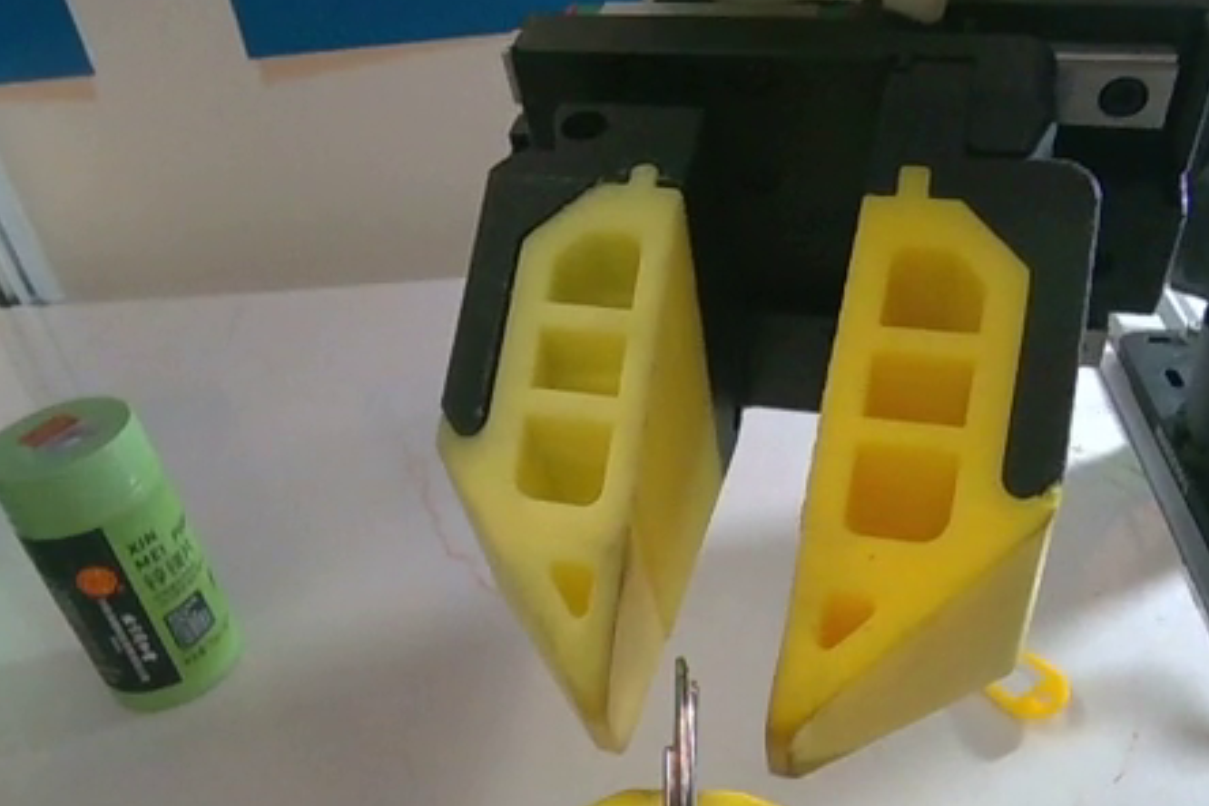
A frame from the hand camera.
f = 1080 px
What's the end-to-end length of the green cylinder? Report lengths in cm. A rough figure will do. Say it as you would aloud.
eleven centimetres
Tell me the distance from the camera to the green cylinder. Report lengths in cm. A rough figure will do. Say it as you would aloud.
thirty-four centimetres
